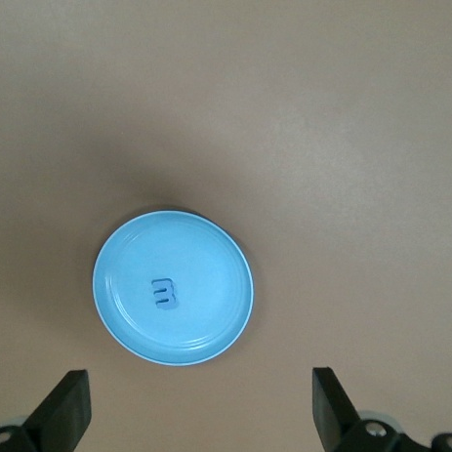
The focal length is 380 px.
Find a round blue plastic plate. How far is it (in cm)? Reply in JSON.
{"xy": [173, 278], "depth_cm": 47.1}
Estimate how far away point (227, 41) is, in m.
0.416
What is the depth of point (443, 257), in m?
0.446
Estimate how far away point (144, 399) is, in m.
0.516
